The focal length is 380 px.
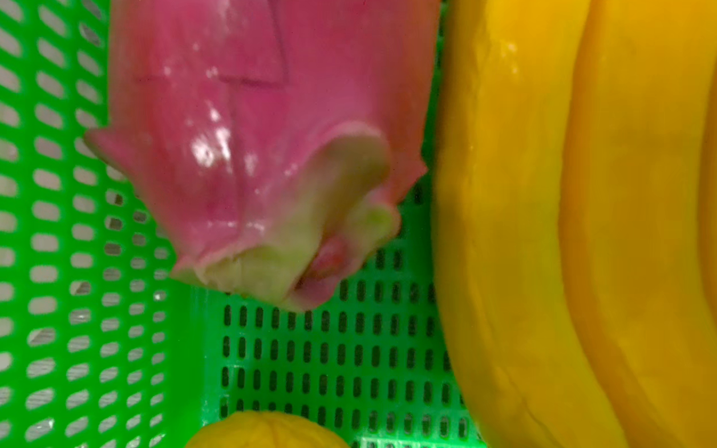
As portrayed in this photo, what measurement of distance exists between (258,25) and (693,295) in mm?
127

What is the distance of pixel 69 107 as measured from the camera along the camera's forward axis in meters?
0.088

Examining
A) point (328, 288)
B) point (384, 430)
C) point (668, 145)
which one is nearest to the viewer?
point (328, 288)

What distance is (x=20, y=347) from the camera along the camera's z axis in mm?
71

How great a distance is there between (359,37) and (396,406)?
0.120 m

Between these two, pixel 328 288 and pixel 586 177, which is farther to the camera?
pixel 586 177

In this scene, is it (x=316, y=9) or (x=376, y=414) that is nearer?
(x=316, y=9)

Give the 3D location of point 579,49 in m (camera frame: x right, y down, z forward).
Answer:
(0.055, -0.041, 0.121)

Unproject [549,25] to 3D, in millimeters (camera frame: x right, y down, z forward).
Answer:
(45, -45, 115)

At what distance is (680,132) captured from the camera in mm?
123

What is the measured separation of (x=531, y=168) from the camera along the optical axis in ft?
0.390

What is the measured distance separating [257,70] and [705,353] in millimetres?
127

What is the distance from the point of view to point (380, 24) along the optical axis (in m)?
0.083

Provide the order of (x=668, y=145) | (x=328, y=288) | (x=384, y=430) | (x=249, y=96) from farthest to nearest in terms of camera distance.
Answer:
(x=384, y=430)
(x=668, y=145)
(x=328, y=288)
(x=249, y=96)

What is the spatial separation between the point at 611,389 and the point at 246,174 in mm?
107

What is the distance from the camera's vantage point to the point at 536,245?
11.9 cm

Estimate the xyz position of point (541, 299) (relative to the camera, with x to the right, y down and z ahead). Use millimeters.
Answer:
(48, 20, 116)

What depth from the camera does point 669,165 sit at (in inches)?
4.87

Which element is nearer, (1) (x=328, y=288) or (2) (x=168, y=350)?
(1) (x=328, y=288)

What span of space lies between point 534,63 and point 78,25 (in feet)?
0.387

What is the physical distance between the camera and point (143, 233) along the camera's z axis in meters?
0.116

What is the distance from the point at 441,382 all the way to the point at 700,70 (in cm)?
10.8

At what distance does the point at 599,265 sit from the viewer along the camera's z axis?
121mm
